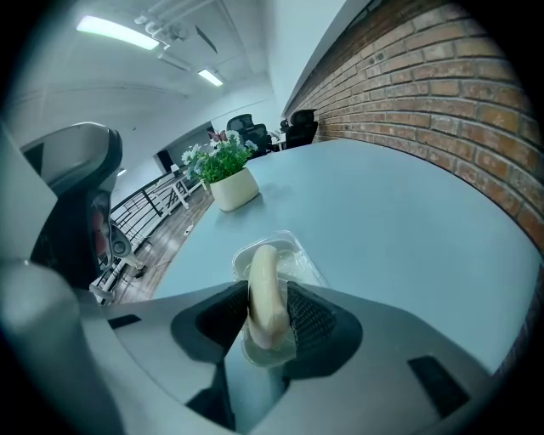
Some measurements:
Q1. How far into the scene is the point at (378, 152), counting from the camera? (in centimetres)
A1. 42.7 cm

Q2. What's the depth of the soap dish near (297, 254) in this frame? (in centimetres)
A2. 16.3 cm

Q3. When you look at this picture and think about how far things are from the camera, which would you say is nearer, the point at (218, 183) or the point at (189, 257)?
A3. The point at (189, 257)

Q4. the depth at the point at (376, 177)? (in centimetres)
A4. 27.2 cm

